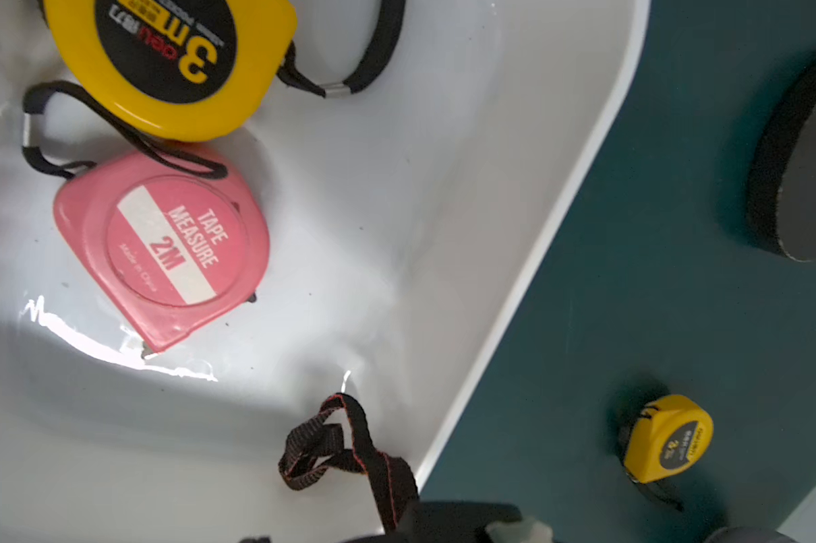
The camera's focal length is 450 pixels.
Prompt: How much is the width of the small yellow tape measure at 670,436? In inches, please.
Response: ~2.5 in.

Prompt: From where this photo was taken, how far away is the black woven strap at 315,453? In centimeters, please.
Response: ~18.9 cm.

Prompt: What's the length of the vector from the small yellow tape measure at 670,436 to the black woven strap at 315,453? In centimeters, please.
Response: ~24.5 cm.

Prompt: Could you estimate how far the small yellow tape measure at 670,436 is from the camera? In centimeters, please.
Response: ~30.4 cm.

